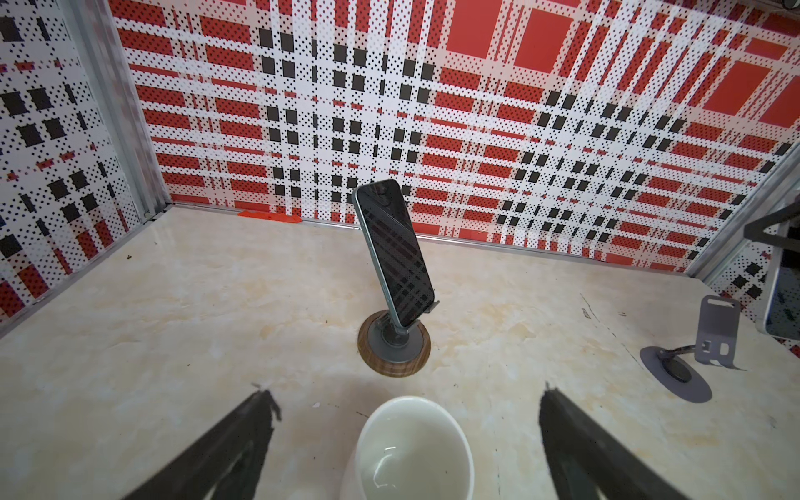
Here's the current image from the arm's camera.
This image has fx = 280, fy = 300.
Operator: Need to move the gripper toward the dark phone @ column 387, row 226 — which way sideways should it go?
Robot: left
Operator: i want the dark phone @ column 387, row 226 where the white ceramic cup @ column 393, row 459 is. how far left/right, up/down and forward/back in camera terms?
Robot: right: 7 mm, down: 200 mm, back: 47 mm
